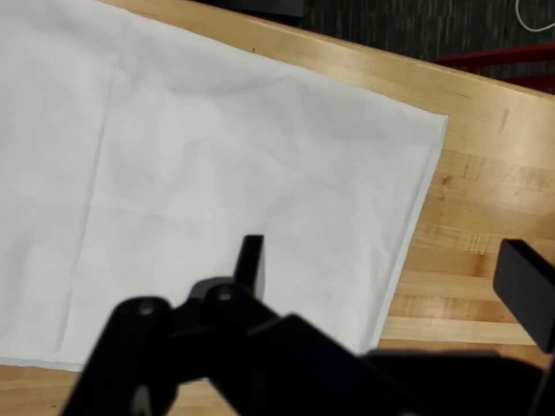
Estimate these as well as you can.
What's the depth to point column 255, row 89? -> Approx. 14.6 inches.
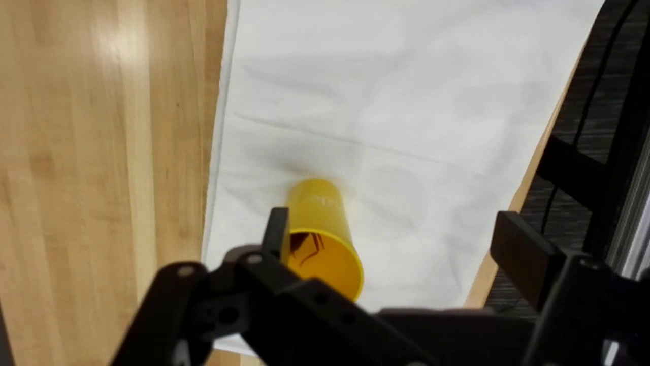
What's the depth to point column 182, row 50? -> Approx. 13.7 inches.
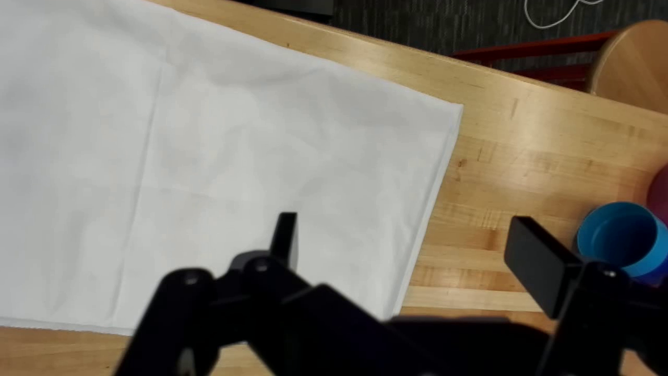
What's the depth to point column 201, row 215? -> Approx. 14.6 inches.
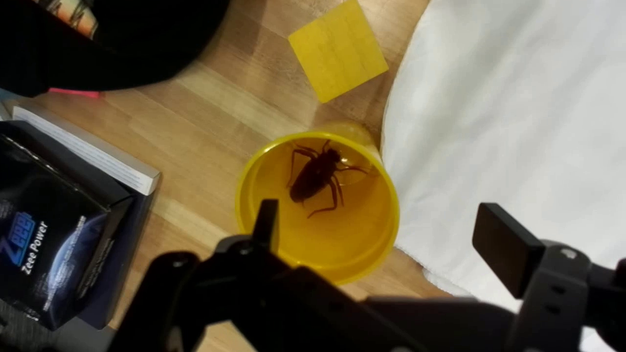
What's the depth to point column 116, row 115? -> Approx. 13.2 inches.
